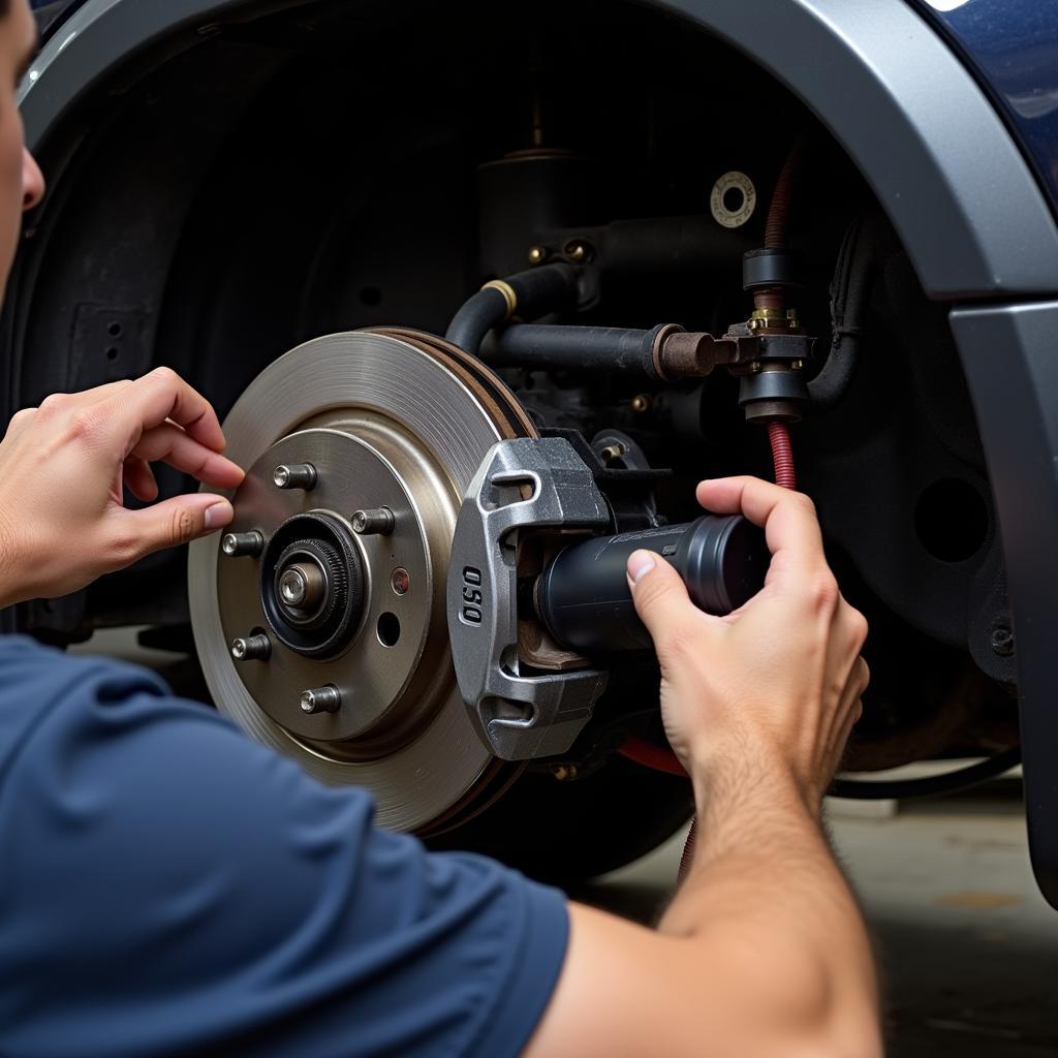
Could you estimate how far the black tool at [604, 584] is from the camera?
1.353 metres
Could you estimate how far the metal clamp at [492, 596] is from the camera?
1.380 metres
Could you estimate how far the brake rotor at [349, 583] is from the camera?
1.474 metres
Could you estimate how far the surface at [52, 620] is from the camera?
1.711 metres
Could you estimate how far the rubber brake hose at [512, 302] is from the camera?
1.547 metres
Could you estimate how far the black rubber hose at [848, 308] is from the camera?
1.413 metres
